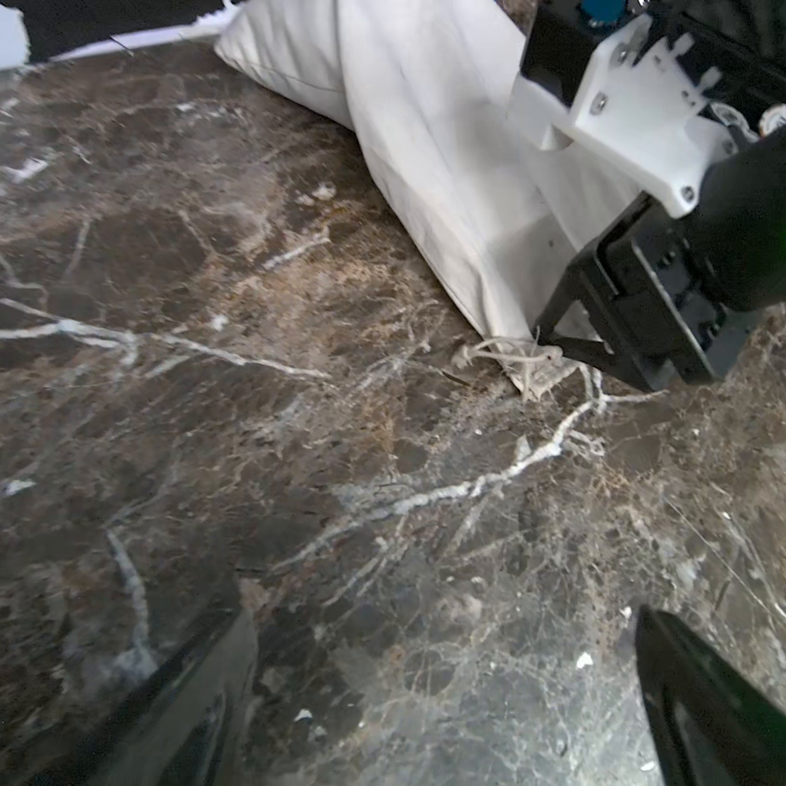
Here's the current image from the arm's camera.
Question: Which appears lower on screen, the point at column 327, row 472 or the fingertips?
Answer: the fingertips

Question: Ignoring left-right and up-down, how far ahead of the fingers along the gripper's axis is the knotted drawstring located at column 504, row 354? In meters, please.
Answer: 0.167 m

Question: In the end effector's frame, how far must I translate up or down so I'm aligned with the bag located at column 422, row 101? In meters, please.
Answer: 0.110 m up

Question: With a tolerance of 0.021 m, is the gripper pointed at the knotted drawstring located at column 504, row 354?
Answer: nope

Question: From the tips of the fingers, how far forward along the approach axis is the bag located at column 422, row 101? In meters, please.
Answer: 0.252 m

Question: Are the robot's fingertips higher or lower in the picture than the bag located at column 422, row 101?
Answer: lower

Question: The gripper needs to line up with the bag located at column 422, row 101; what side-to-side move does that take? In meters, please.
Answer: 0.012 m left

